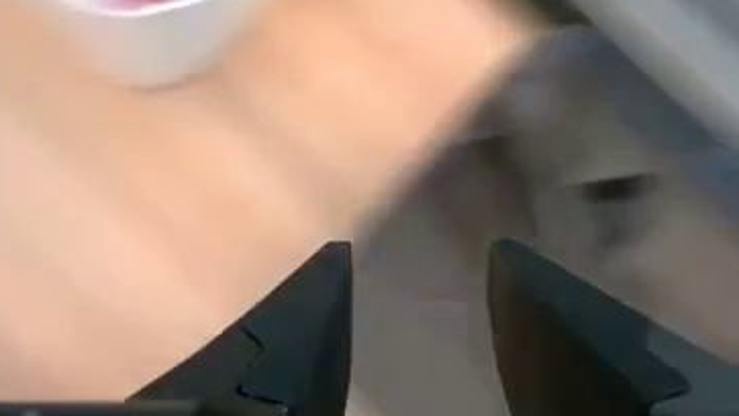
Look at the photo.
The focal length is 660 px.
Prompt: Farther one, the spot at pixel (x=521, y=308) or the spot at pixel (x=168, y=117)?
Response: spot at pixel (x=168, y=117)

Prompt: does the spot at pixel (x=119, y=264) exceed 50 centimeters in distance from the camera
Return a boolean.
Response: false

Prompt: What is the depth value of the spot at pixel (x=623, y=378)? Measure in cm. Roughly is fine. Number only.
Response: 7

